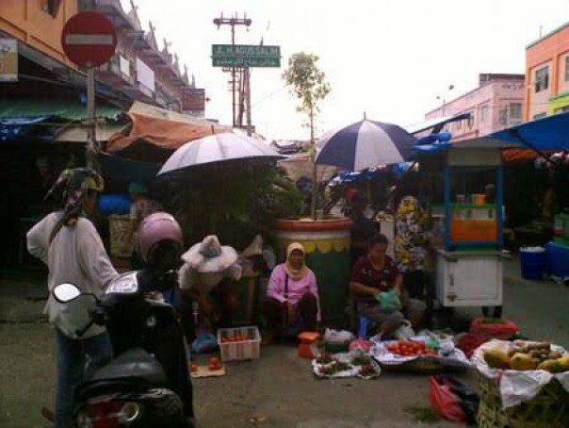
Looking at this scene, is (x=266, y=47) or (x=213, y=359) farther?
(x=266, y=47)

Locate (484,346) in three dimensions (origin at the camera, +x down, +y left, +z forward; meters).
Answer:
(0.88, -1.33, 3.85)

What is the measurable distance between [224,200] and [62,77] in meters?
4.73

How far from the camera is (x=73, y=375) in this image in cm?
357

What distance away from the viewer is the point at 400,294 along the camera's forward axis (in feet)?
20.4

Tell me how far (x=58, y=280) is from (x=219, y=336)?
2.63 m

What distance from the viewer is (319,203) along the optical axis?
30.4 feet

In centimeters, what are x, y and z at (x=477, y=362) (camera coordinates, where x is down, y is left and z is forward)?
(95, -123, 371)

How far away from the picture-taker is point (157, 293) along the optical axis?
125 inches

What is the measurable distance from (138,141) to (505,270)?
23.5 ft

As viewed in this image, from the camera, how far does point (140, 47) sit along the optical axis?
105 feet

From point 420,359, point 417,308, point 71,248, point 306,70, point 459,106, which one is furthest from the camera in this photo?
point 459,106

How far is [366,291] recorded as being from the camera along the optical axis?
613cm

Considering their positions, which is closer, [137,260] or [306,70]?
[137,260]

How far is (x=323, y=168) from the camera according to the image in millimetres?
9320

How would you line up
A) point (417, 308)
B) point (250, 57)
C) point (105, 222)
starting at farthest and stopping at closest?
point (250, 57) → point (105, 222) → point (417, 308)

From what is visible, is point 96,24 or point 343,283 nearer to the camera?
point 96,24

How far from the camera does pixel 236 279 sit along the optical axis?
6.05m

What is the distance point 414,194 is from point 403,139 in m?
1.56

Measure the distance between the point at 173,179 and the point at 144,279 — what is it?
3965 mm

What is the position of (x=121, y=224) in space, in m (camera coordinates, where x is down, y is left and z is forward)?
(0.14, 2.13, 7.62)

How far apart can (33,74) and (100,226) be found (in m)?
3.68

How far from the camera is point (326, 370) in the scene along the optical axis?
5.21 metres
